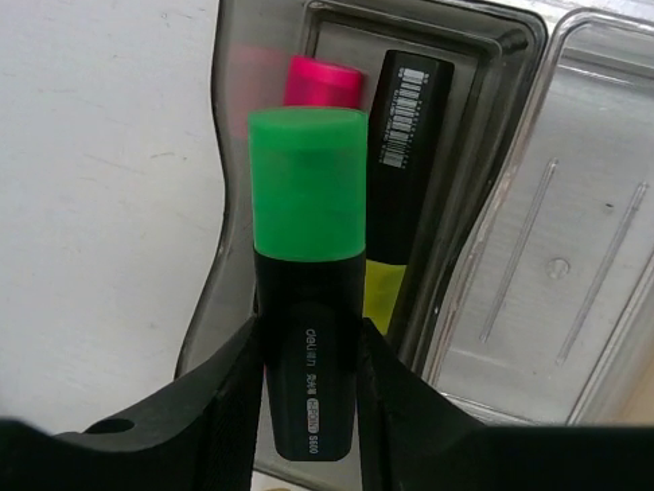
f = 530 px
[request] Taking depth into account, what's the distance between the green-capped highlighter at [308, 199] and the dark grey bin at [237, 241]? Answer in cm.
[reply] about 7.9 cm
[request] Tell me how far it is between the pink-capped highlighter at [323, 81] and the spot at [131, 174]. Answer in cm.
[reply] about 10.1 cm
[request] What's the as-the-crow-flies distance from the spot at [125, 458] to the spot at [236, 42]? Answer in cm.
[reply] about 12.0 cm
